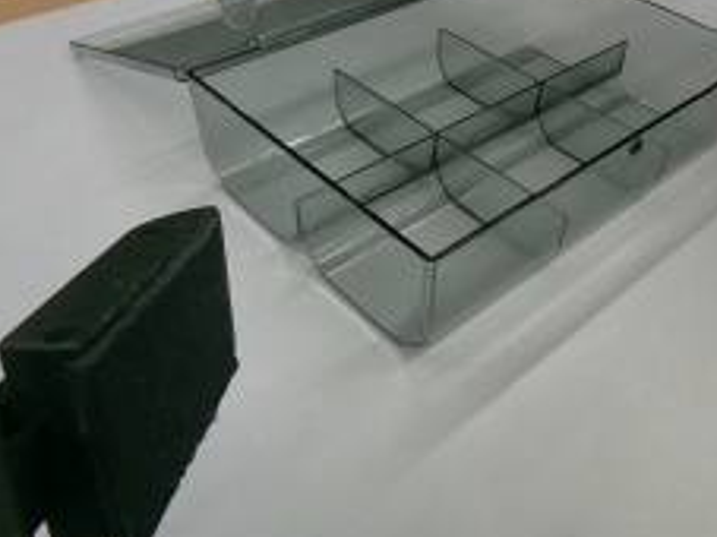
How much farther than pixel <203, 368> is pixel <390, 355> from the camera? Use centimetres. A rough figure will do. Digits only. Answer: 11
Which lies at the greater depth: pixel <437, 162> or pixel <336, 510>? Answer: pixel <437, 162>
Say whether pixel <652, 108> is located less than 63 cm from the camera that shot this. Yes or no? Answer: yes
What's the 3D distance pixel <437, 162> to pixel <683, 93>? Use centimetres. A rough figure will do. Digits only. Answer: 12
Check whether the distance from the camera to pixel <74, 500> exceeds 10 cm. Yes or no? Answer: no
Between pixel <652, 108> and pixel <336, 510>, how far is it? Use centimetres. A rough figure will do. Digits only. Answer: 23
